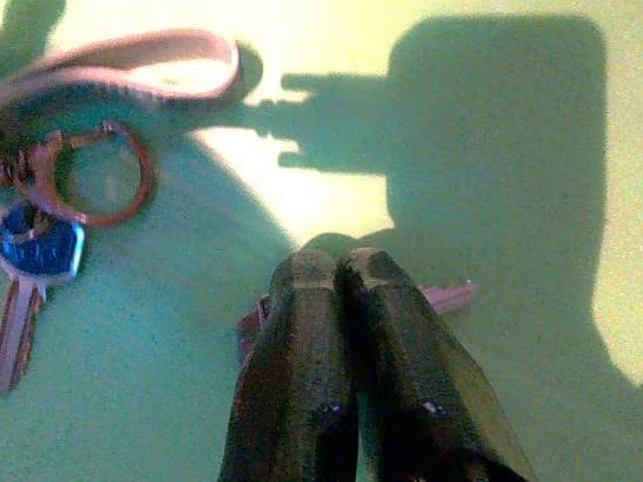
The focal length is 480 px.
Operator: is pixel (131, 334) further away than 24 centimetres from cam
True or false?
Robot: False
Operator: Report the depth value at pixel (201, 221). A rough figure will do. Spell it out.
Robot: Eleven centimetres
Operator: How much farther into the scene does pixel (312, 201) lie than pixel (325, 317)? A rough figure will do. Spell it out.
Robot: Four centimetres
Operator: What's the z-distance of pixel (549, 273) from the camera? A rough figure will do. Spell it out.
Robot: Eleven centimetres
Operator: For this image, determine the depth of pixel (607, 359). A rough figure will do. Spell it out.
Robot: Eleven centimetres
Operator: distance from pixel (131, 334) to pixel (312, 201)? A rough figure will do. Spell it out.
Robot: Five centimetres
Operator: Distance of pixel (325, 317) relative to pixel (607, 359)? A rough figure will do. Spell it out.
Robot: Eight centimetres
